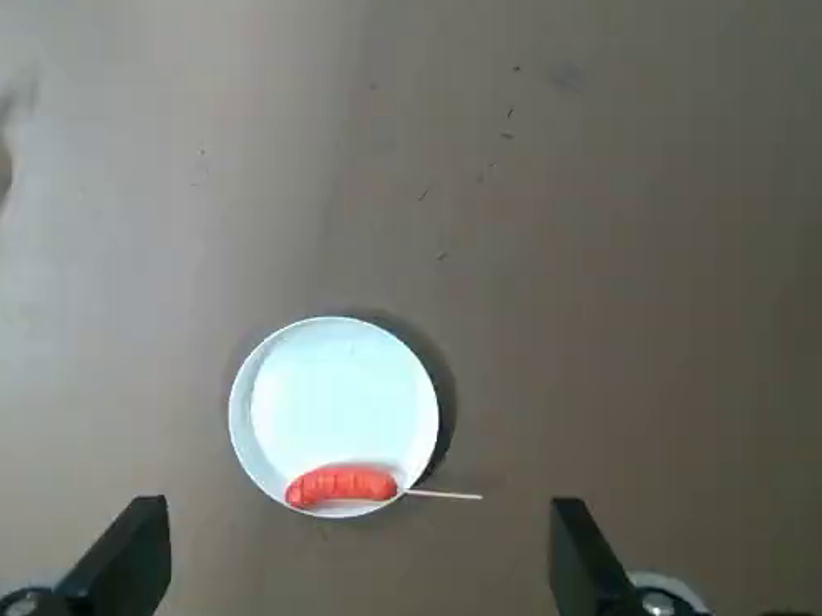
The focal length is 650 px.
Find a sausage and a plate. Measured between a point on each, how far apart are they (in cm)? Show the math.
Sausage: at (336, 482), depth ≈ 56.2 cm
Plate: at (332, 391), depth ≈ 57.3 cm
Offset in the image plane ≈ 7.8 cm
Depth offset = 57.3 − 56.2 = 1.1 cm
Total distance = √(offset in the image plane² + depth offset²) = √(7.8² + 1.1²) = 7.9 cm
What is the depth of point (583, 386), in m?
0.574
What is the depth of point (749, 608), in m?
0.599
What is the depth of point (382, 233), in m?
0.558
